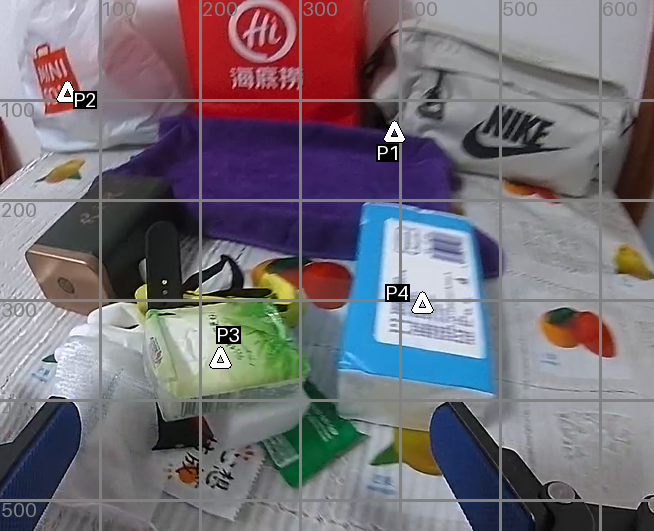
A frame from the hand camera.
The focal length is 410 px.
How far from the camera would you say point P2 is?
432 mm

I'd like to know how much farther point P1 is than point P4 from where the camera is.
274 mm

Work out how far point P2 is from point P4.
507 mm

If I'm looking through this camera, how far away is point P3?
186 mm

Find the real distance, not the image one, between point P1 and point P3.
421 mm

